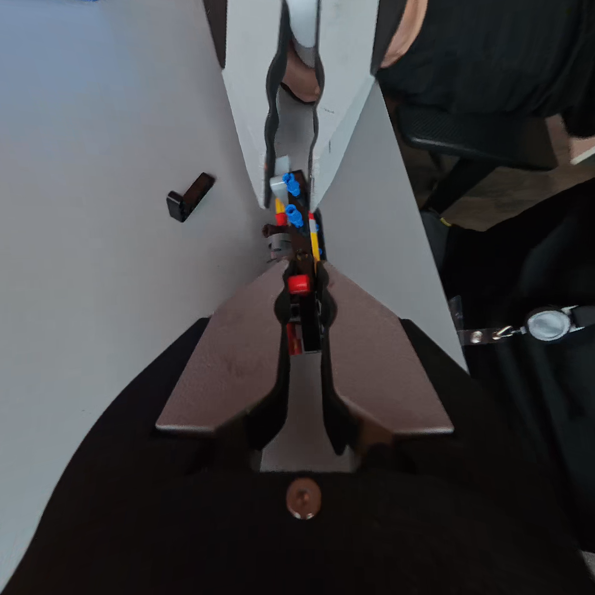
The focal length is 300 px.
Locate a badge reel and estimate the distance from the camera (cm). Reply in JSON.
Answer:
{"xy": [549, 323], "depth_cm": 23.8}

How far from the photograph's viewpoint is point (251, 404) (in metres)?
0.070

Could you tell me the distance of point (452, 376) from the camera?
76mm

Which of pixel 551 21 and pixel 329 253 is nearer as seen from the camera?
pixel 329 253

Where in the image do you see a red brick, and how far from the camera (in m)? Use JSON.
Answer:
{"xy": [298, 284], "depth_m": 0.122}

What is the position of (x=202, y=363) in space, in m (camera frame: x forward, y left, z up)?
(0.081, 0.025, -0.017)

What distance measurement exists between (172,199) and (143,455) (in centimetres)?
14.5

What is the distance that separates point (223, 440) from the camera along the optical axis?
64 millimetres

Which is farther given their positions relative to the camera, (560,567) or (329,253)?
(329,253)

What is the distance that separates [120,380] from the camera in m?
0.158

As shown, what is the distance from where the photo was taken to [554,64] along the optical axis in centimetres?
28.1

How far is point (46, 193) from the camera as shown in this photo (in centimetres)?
17.3

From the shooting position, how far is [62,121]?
0.187 meters

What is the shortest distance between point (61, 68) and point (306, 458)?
29.1 centimetres

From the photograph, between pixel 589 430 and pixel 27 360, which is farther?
pixel 589 430

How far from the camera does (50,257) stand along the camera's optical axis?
16.4 centimetres

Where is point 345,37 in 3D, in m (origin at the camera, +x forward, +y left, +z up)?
(0.126, -0.021, 0.114)

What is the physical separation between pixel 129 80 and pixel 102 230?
117mm
